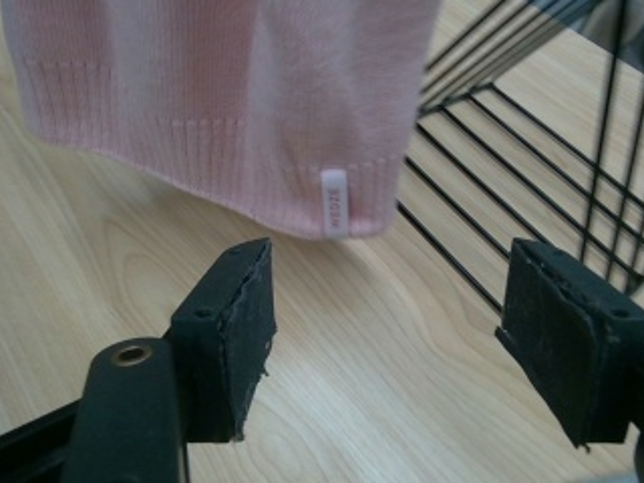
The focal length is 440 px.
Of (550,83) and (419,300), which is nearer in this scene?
(419,300)

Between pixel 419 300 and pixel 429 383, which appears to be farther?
pixel 419 300

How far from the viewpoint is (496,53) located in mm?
386

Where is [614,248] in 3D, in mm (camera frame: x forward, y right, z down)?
(261, 184, 4)

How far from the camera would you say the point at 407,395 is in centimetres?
21.1

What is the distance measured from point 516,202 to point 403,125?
0.147 metres

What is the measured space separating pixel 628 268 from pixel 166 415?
30.0cm

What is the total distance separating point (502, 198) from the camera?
0.292m

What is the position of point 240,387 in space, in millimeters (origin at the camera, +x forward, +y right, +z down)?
(77, -14, 25)

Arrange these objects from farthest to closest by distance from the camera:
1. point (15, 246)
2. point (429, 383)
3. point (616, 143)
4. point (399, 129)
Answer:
1. point (616, 143)
2. point (15, 246)
3. point (429, 383)
4. point (399, 129)

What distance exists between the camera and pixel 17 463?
0.064m

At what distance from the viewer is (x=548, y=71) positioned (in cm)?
38.4

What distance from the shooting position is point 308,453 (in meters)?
0.194

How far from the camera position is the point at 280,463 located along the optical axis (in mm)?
191

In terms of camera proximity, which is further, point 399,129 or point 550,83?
point 550,83

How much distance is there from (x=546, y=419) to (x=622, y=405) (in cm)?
16.7

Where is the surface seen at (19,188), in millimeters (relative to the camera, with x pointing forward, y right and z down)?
(261, -172, -30)

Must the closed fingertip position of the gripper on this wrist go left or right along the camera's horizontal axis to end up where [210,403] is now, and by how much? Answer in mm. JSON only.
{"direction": "left", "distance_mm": 35}

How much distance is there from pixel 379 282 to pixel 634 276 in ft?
0.547

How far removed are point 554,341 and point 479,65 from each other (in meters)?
0.356

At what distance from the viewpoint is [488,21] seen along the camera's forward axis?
0.422 metres

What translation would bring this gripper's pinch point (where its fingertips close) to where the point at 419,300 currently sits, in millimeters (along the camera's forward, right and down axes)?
(130, 38, 27)

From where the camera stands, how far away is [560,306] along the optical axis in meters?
0.076

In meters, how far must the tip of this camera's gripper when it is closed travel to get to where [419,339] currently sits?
0.130

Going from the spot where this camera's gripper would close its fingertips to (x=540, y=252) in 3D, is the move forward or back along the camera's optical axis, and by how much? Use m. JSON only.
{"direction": "back", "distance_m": 0.023}

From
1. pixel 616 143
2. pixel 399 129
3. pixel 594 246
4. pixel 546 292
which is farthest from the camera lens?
pixel 616 143

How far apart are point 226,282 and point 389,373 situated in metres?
0.155
